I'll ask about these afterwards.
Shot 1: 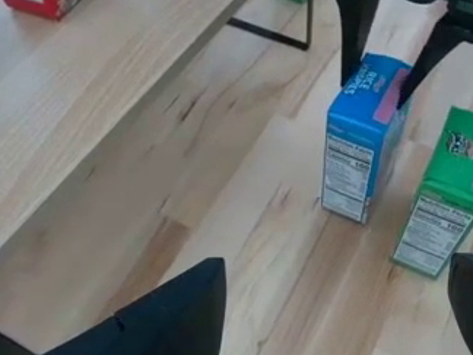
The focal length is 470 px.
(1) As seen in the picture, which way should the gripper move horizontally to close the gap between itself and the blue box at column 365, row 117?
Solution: Right
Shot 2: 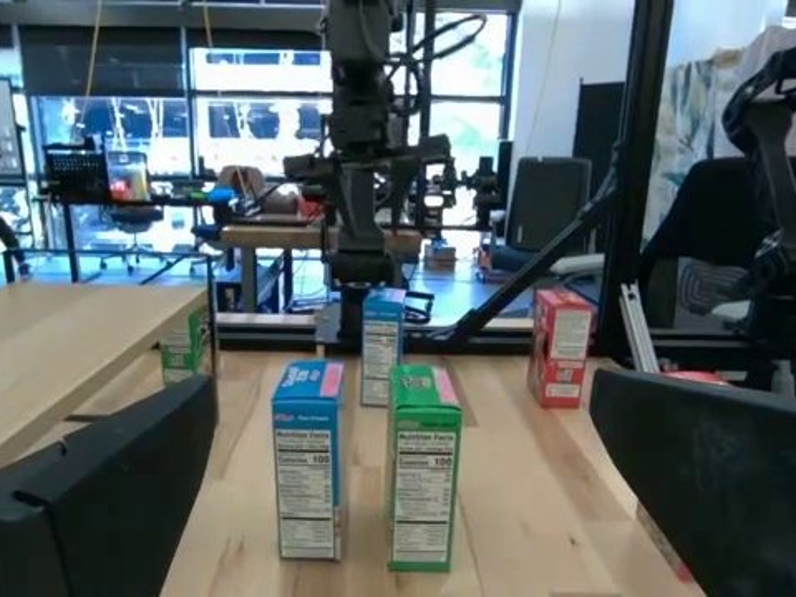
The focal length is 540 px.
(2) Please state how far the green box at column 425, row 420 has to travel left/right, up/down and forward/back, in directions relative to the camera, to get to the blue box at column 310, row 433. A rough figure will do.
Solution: Left by 7 cm, down by 1 cm, forward by 1 cm
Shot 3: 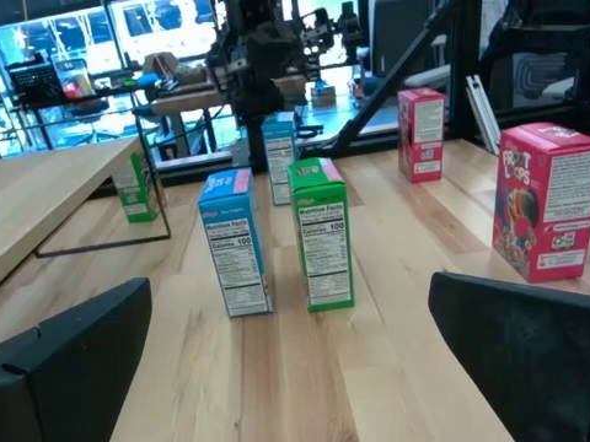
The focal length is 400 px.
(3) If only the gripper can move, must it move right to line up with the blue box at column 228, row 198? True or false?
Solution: False
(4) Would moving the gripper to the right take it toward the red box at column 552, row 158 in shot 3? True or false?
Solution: True
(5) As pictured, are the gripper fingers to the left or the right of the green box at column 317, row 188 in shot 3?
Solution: Left
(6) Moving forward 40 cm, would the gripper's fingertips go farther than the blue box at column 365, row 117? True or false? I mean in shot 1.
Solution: True
